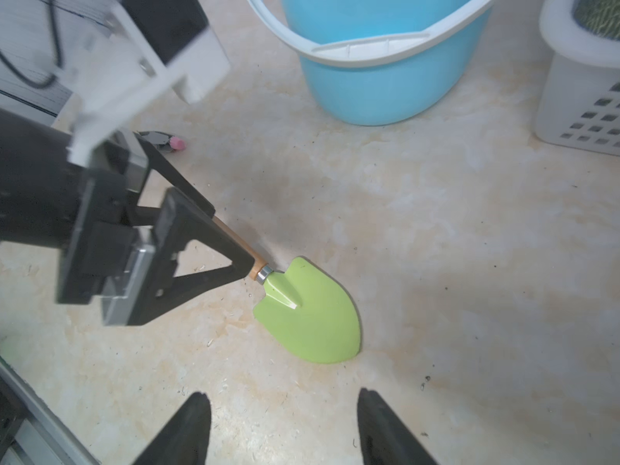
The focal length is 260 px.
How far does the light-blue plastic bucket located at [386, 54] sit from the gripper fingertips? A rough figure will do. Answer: About 8 inches
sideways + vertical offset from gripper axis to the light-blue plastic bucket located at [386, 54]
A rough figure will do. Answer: Right 3 inches and up 5 inches
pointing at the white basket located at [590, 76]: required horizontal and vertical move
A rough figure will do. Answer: Right 7 inches and up 4 inches
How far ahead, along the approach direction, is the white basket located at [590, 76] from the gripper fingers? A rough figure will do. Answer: About 5 inches
